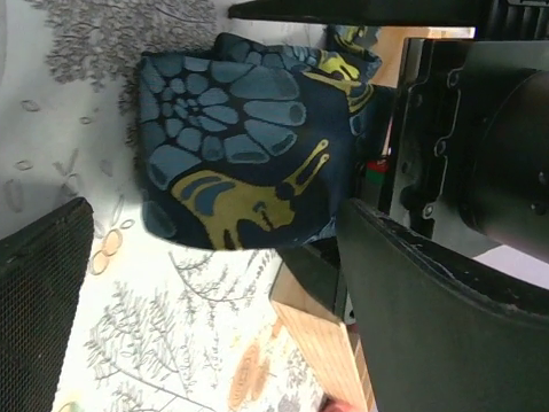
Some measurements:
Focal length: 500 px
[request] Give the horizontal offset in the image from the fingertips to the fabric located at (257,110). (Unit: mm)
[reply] 13 mm to the right.
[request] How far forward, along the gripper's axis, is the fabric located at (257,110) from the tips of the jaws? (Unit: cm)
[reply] 2.1 cm.
